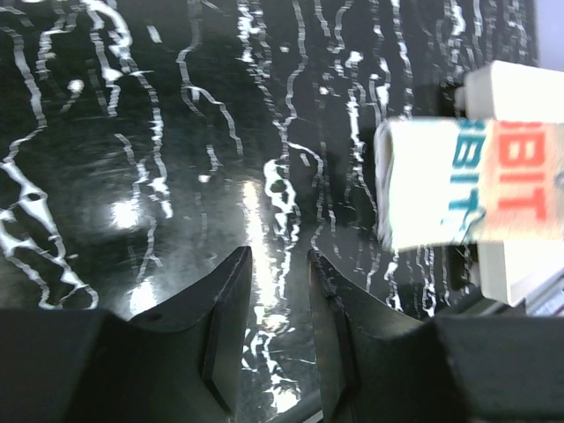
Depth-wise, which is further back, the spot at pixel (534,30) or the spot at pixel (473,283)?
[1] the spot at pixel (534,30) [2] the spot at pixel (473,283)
1
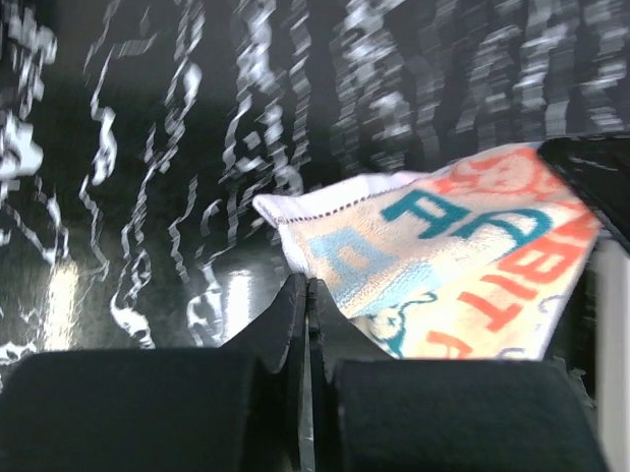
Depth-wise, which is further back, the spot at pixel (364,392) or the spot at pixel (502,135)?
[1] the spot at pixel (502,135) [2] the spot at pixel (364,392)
1
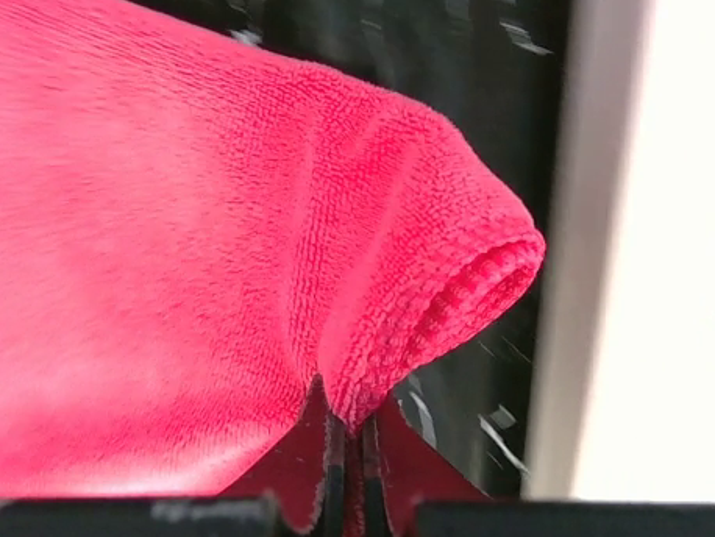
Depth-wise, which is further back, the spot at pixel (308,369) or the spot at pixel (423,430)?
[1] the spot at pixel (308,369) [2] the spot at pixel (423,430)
2
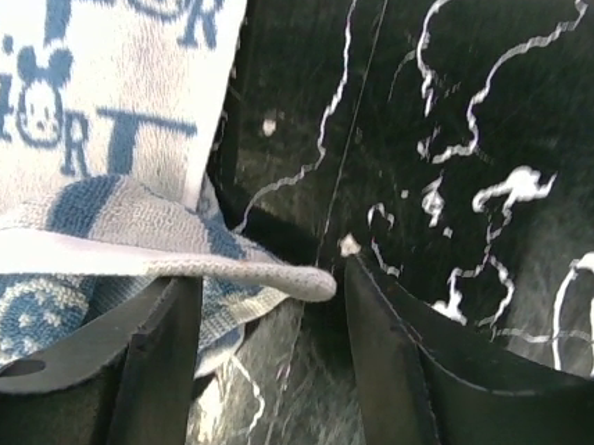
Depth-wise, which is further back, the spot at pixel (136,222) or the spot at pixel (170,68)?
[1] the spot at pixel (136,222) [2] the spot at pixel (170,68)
2
